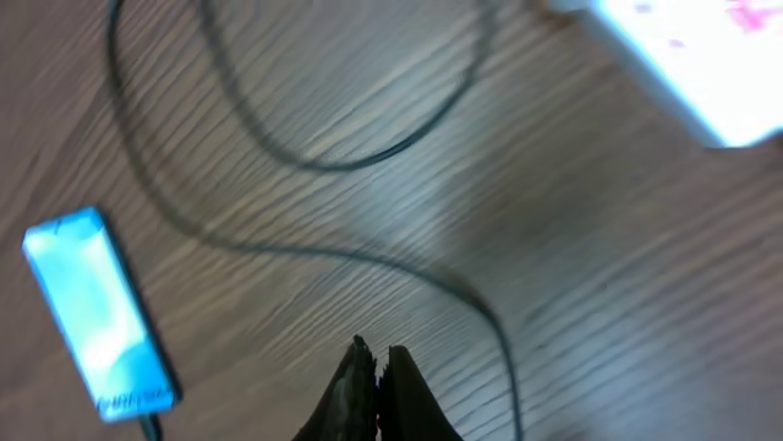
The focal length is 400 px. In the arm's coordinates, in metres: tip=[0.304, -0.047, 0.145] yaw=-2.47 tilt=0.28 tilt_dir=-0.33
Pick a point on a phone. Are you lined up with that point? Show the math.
Phone: at (69, 246)
Where the gripper would land: (427, 228)
Offset right in the picture ≈ -0.256 m
Offset up in the picture ≈ -0.023 m
Picture right, in the arm's axes = (cos(yaw), sin(yaw)) = (cos(-2.47), sin(-2.47)) = (-0.783, -0.622)
Picture up, in the arm's axes = (-sin(yaw), cos(yaw)) = (0.622, -0.783)
Move = offset right * picture right + offset up * picture up = -0.256 * (-0.783, -0.622) + (-0.023) * (0.622, -0.783) = (0.186, 0.177) m
Goal = tip + move = (0.304, -0.047) + (0.186, 0.177) = (0.490, 0.130) m
Distance to move = sqrt(0.186^2 + 0.177^2) = 0.257 m
Lined up (within 0.02 m)? 0.257 >= 0.02, so no
